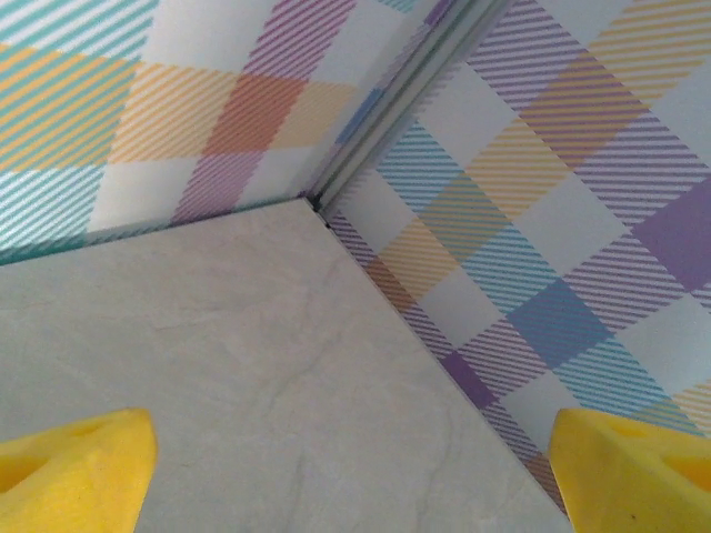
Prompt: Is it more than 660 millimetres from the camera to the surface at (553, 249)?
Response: nope

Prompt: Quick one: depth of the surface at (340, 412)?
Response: Depth: 410 millimetres.

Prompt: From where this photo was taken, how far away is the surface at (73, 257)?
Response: Close to 346 millimetres.

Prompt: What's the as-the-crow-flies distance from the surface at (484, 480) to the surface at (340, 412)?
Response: That's roughly 190 millimetres.

